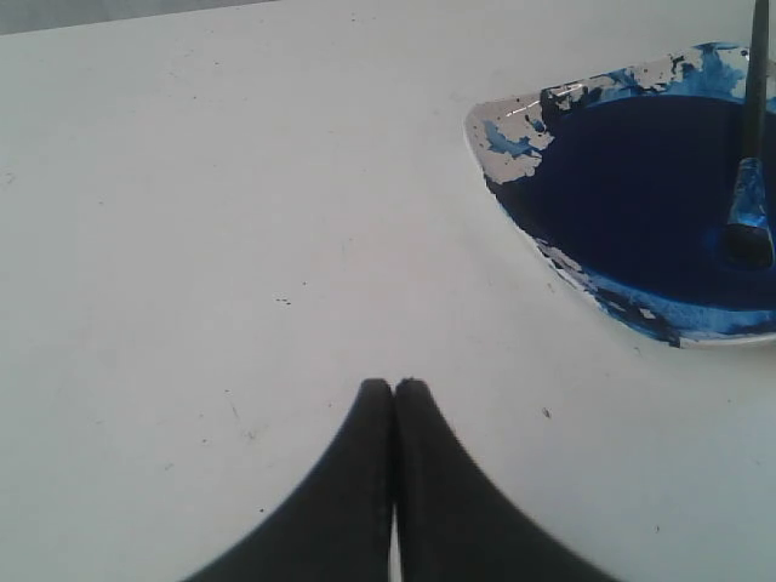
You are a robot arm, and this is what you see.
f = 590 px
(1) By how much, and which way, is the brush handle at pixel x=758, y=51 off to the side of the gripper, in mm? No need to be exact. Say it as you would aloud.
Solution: Two hundred fifty-four millimetres right
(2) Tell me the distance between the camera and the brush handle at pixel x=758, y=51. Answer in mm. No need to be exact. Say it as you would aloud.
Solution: Four hundred fifteen millimetres
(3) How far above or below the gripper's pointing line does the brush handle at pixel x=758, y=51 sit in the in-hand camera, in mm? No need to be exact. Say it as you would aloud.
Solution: Sixty-four millimetres up
